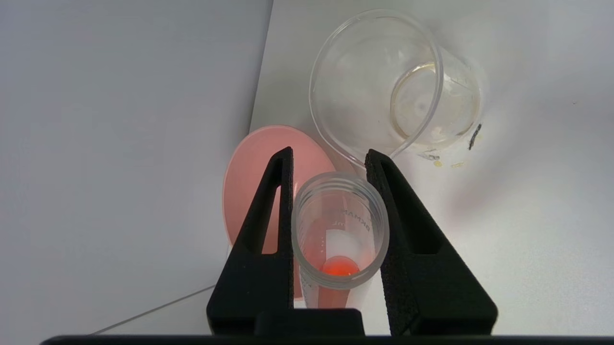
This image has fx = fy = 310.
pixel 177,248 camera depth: 36.9 centimeters
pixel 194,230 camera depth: 38.1 centimeters
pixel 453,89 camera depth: 23.9 centimeters
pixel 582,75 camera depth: 19.3 centimeters
